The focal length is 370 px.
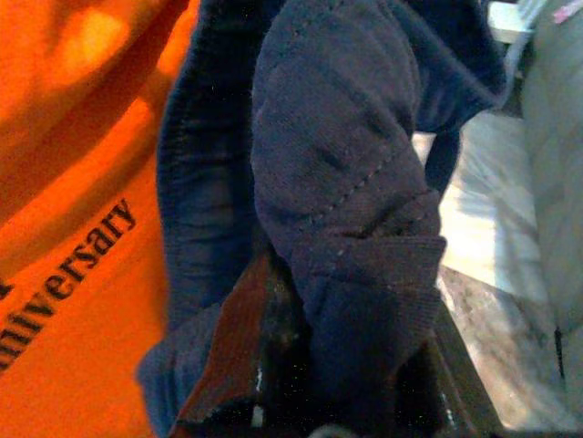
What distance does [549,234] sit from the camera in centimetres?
86.0

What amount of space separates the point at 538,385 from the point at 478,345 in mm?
122

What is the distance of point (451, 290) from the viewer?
86.8 cm

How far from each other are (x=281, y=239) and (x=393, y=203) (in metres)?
0.020

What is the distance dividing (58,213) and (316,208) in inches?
6.15

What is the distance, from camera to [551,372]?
74.7 centimetres

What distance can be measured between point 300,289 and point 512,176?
1.254 metres

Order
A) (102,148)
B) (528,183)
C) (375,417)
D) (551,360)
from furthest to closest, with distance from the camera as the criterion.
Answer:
1. (528,183)
2. (551,360)
3. (102,148)
4. (375,417)

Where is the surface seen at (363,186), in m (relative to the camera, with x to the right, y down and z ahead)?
(0.012, -0.005, 0.063)

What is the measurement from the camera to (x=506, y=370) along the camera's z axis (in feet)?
2.461

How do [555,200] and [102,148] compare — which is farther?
[555,200]

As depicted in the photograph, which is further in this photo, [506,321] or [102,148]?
[506,321]

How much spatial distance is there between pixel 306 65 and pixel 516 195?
1187 millimetres

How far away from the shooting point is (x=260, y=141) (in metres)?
0.071

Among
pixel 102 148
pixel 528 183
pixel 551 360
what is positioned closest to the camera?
pixel 102 148

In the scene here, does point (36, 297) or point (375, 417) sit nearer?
point (375, 417)

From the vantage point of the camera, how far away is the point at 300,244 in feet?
0.206

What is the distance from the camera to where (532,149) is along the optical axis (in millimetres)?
1067

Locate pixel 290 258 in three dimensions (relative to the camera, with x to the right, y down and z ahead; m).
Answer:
(0.000, 0.008, 0.064)

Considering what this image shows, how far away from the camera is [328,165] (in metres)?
0.063

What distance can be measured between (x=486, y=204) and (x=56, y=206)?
3.603ft

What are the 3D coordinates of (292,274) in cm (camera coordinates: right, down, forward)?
(0.0, 1.0, 6.5)

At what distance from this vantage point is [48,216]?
168 mm
